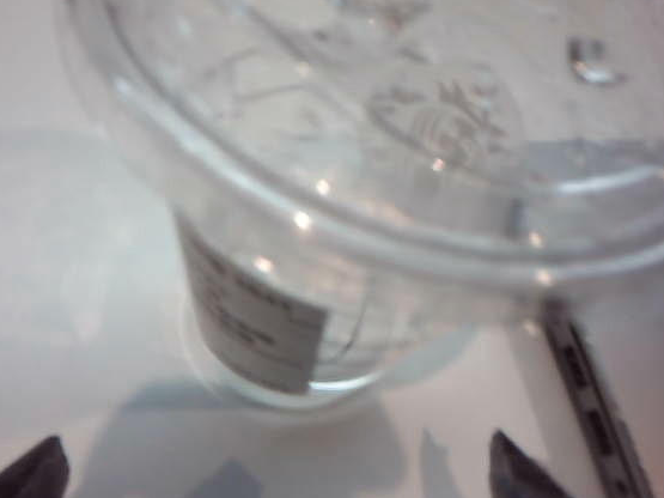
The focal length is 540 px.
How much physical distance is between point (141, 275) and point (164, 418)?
0.044 metres

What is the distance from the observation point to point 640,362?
17.1 centimetres

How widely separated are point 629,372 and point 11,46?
239 mm

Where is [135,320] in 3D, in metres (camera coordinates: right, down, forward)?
(-0.058, 0.021, 0.162)

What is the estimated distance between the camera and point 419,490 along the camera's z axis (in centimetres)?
15.8

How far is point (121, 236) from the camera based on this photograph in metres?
0.173

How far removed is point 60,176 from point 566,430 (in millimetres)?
183

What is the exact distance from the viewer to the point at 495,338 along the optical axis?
18.7cm

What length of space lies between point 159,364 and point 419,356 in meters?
0.080

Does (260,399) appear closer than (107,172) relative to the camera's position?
Yes

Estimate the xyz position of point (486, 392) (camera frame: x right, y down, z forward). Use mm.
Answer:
(50, 46, 176)

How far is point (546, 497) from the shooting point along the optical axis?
0.265 feet

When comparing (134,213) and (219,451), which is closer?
(219,451)

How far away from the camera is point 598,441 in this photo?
0.550 feet

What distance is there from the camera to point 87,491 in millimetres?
139

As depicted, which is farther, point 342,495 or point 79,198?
point 79,198

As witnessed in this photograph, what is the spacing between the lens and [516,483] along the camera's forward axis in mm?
84
